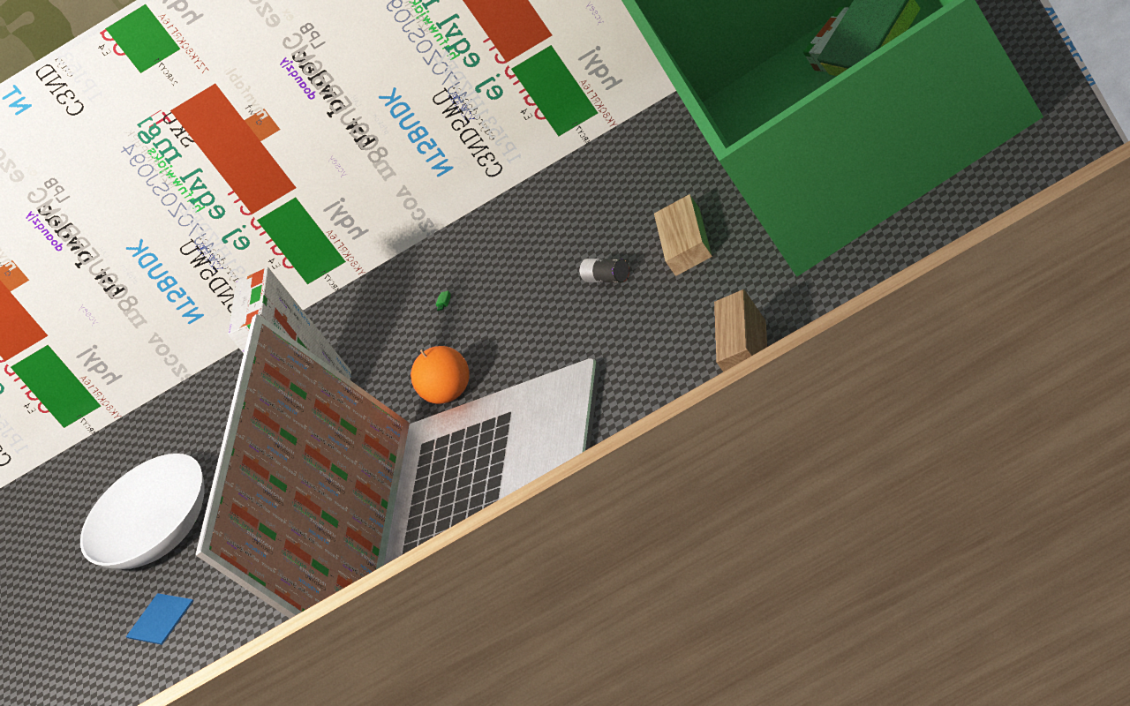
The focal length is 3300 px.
**I'd like to know the distance between the battery at (604, 270) and the plug at (443, 300).**
0.24 m

**At what distance from the camera does the laptop at (365, 469) appear?**
3.46 m

**How far away does the bowl at (144, 513) sit from the point where this was shot?**
3.72 m

**For this image, determine the depth of the plug at (443, 300).**
3.70 m

**Tell me the distance from the viewpoint to the battery at (604, 270).**
3.55 m

**Tell me the distance from the camera to the point at (536, 405).**
3.46 m

**Depth estimate for the point at (660, 90), please.**
3.82 m

